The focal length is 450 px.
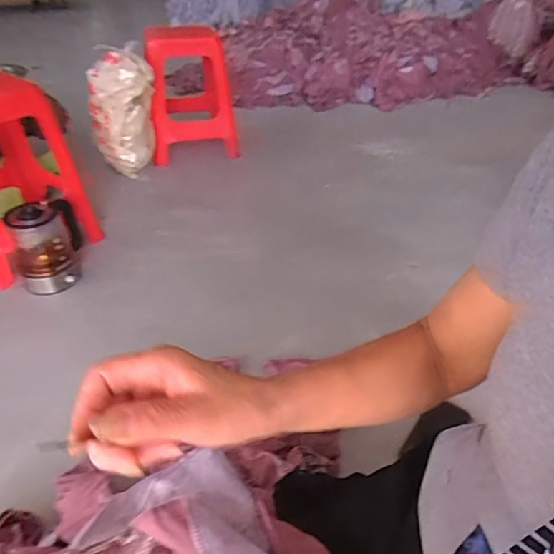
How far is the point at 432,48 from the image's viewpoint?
2.56 m

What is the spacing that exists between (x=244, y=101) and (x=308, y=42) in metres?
0.61

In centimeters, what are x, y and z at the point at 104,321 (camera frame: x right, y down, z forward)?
(-40.4, 10.5, 106.7)

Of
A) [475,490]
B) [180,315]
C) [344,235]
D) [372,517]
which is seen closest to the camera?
[475,490]

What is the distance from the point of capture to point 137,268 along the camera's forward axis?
1.24 meters

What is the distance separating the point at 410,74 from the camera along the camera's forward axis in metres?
2.40

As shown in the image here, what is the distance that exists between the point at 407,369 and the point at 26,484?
762 mm

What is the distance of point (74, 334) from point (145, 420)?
0.88 meters

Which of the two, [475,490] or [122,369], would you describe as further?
[475,490]

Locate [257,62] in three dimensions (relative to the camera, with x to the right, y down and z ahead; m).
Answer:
(-0.108, -1.174, 2.492)

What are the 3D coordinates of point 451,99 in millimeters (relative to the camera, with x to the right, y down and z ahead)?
(946, -961, 2469)

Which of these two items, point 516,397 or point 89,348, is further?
point 89,348

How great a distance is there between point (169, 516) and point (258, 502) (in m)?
0.08

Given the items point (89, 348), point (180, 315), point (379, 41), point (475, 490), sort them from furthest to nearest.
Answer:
point (379, 41), point (180, 315), point (89, 348), point (475, 490)

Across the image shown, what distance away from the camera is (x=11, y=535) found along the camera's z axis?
0.66 meters

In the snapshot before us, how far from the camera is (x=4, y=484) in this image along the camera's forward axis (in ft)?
2.61

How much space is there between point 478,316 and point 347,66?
253.6cm

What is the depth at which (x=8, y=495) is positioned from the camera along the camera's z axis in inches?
31.06

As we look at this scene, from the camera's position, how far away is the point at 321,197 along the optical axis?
1631mm

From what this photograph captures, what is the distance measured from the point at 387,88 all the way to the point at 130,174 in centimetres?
141.9

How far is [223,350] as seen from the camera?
44.28 inches

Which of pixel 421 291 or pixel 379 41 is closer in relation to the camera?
pixel 421 291

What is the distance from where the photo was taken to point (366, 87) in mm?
2318
